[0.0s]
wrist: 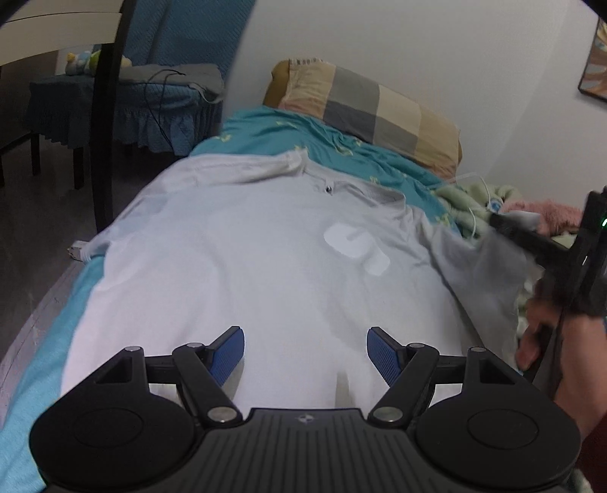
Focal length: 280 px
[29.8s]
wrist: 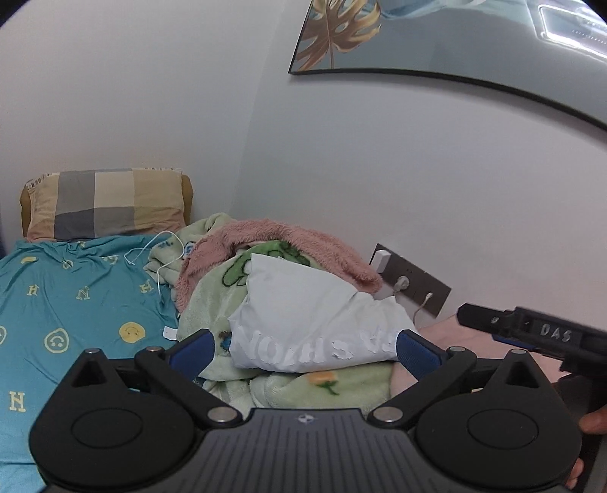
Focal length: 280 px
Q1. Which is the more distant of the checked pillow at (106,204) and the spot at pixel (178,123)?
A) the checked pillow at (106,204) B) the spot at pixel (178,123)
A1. B) the spot at pixel (178,123)

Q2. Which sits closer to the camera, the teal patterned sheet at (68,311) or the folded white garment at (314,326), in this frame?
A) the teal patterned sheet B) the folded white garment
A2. B) the folded white garment

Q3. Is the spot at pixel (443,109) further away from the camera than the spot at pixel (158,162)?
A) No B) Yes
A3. A) No

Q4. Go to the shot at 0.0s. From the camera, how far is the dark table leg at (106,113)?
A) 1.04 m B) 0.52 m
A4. B) 0.52 m

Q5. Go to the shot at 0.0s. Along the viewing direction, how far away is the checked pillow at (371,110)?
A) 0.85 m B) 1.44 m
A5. A) 0.85 m

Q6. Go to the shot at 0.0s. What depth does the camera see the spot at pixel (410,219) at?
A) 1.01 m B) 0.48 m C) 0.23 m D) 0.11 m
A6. B) 0.48 m

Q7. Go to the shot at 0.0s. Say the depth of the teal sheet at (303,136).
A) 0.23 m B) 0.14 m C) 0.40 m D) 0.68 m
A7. D) 0.68 m

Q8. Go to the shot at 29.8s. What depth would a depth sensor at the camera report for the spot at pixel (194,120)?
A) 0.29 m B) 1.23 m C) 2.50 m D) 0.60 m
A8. B) 1.23 m

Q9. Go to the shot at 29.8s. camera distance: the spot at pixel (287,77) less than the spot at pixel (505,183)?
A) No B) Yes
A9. A) No

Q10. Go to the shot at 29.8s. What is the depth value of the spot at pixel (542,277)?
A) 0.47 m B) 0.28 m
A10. A) 0.47 m

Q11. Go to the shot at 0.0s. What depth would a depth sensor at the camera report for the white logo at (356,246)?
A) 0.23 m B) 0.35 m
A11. B) 0.35 m

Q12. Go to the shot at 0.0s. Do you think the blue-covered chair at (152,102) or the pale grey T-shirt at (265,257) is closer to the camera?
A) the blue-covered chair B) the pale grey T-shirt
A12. B) the pale grey T-shirt

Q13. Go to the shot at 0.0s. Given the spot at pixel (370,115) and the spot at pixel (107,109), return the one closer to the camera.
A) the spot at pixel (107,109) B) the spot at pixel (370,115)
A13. A) the spot at pixel (107,109)

